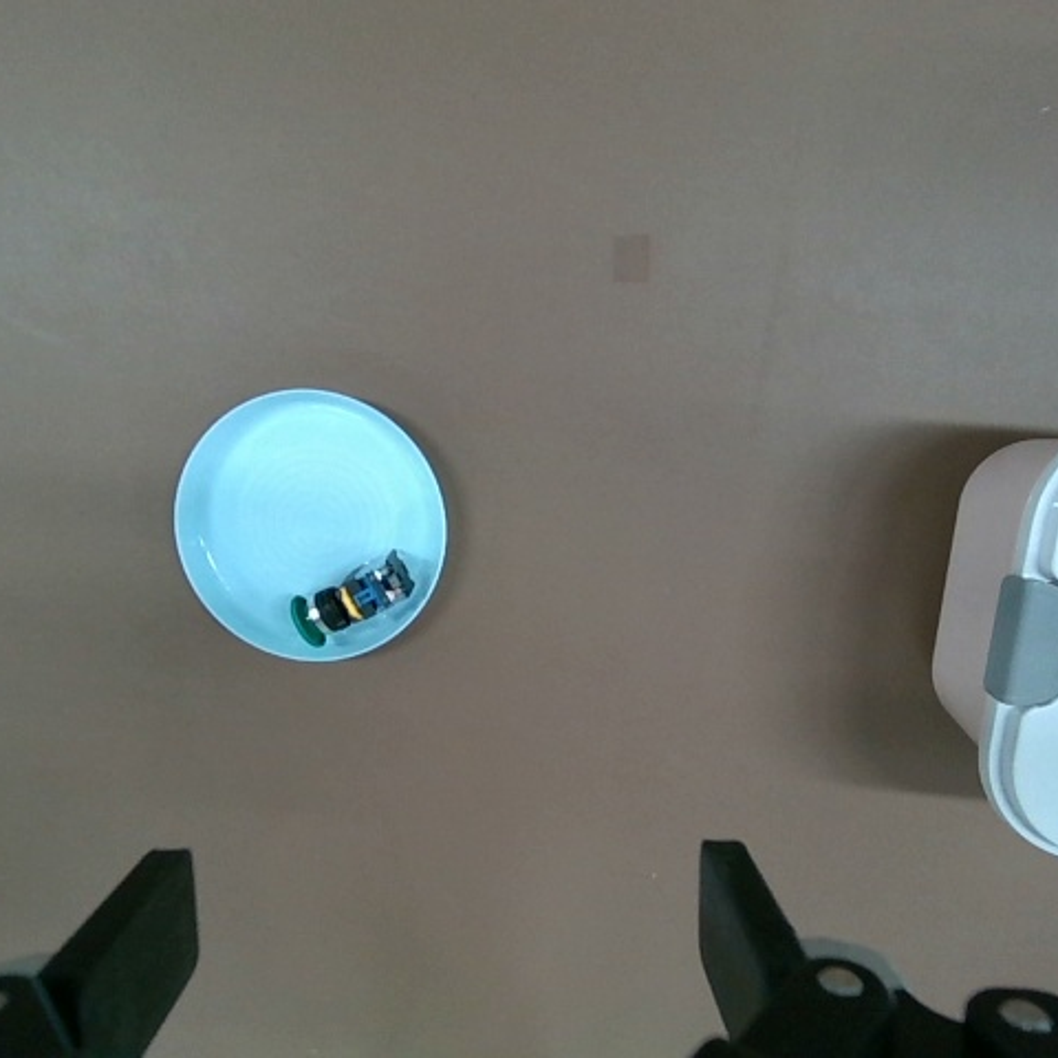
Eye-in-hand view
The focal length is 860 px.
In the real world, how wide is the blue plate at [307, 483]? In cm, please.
18.4 centimetres
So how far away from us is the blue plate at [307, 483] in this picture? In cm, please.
58.0 centimetres
